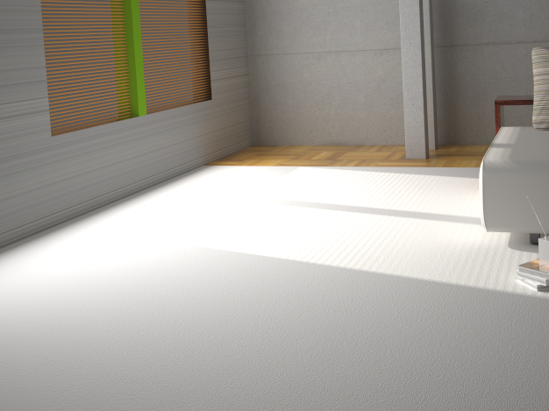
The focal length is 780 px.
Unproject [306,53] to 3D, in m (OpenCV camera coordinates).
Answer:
(0.37, -1.77, 8.91)

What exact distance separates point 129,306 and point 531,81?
5650mm

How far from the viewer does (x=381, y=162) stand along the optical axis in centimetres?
772

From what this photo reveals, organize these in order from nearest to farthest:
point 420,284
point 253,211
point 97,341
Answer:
1. point 97,341
2. point 420,284
3. point 253,211

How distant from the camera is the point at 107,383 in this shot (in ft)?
10.4

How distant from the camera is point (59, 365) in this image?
3367 millimetres

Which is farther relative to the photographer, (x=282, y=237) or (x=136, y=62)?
(x=136, y=62)

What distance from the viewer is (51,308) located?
13.4ft

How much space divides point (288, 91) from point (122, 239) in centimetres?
424

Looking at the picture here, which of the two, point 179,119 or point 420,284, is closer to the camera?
point 420,284

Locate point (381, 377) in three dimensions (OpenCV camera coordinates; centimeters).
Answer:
(41, 65, 308)

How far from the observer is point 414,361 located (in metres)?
3.20

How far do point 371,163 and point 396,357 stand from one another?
181 inches

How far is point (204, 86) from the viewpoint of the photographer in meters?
8.62

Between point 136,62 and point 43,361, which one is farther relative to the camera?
point 136,62

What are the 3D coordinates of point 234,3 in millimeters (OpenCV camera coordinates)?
(-463, -2332, 8753)

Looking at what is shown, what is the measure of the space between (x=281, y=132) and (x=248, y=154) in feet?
2.35

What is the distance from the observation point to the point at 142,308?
3984 millimetres

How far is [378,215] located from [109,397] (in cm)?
296

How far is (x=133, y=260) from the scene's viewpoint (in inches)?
190

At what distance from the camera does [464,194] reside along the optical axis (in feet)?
19.9

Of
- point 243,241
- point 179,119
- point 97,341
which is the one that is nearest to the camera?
point 97,341

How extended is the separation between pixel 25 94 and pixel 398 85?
4519 mm
